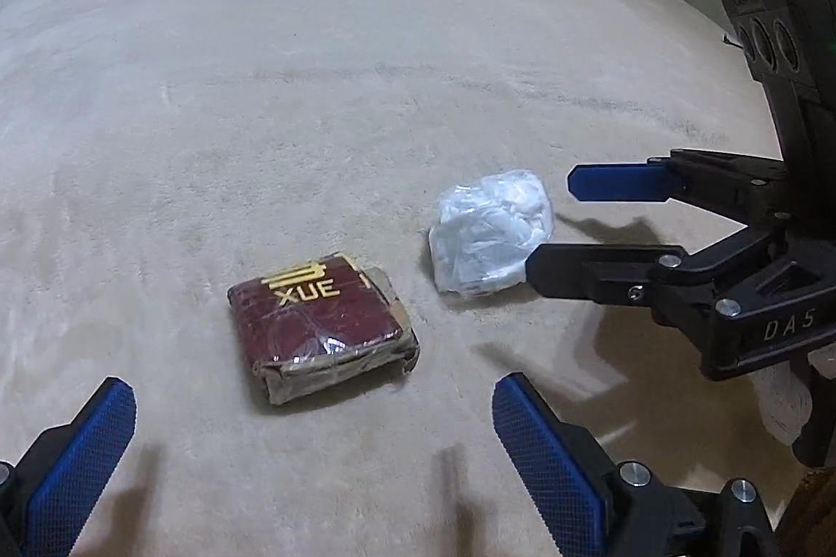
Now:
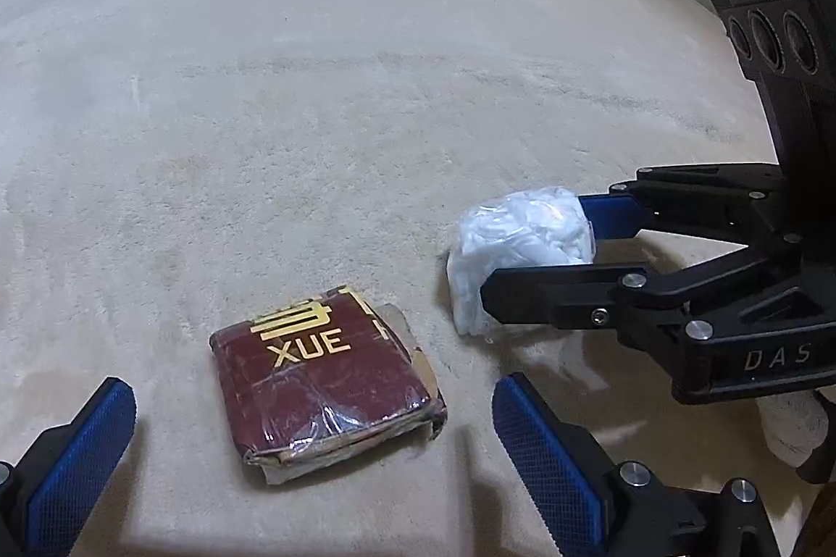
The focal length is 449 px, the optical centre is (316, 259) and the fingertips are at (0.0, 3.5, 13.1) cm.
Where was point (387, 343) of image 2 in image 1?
[369, 291]
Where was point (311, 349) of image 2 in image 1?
[308, 293]
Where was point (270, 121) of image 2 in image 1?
[280, 122]
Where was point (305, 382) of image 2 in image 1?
[303, 315]
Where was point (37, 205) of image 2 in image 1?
[81, 188]
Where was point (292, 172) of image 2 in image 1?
[298, 163]
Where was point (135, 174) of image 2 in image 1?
[166, 164]
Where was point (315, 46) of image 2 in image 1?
[323, 58]
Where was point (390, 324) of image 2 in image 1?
[374, 279]
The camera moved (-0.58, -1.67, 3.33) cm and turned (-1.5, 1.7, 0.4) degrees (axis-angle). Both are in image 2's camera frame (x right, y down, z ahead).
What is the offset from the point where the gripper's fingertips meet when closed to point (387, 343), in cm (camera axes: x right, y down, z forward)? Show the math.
In image 1: (369, 291)
Lens distortion: small
With the camera's turn undone = (369, 291) rotated by (1.5, -1.7, -0.4) degrees = (356, 279)
Parallax in y = 279 − 343 = -64 px
Pixels from centre = 279 − 259 = 20 px
Depth = (focal length × move down − pixels from centre × move ahead) ÷ parallax = (449 × (-1.67) − 20 × 3.33) ÷ (-64) = (-749.83 − 66.6) ÷ (-64) = -816.43 ÷ (-64) = 12.8 cm
Right of the camera = (x − centre x) × depth ÷ focal length = (387 − 316) × 12.8 ÷ 449 = 2.0 cm
Down from the camera = (y − centre y) × depth ÷ focal length = (343 − 259) × 12.8 ÷ 449 = 2.4 cm
From the fingertips = (right, down, depth) − fingertips = (2.0, 2.4, 12.8) − (0.0, 3.5, 13.1) = (2.0, -1.1, -0.3) cm
Between the fingers? maybe
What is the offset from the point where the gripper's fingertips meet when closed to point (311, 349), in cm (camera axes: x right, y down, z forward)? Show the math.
In image 1: (308, 293)
Lens distortion: small
With the camera's turn undone = (308, 293) rotated by (1.5, -1.7, -0.4) degrees = (295, 281)
Parallax in y = 281 − 349 = -68 px
Pixels from centre = 281 − 259 = 22 px
Depth = (focal length × move down − pixels from centre × move ahead) ÷ parallax = (449 × (-1.67) − 22 × 3.33) ÷ (-68) = (-749.83 − 73.26) ÷ (-68) = -823.09 ÷ (-68) = 12.1 cm
Right of the camera = (x − centre x) × depth ÷ focal length = (311 − 316) × 12.1 ÷ 449 = -0.1 cm
Down from the camera = (y − centre y) × depth ÷ focal length = (349 − 259) × 12.1 ÷ 449 = 2.4 cm
From the fingertips = (right, down, depth) − fingertips = (-0.1, 2.4, 12.1) − (0.0, 3.5, 13.1) = (-0.1, -1.1, -1.0) cm
Between the fingers? maybe
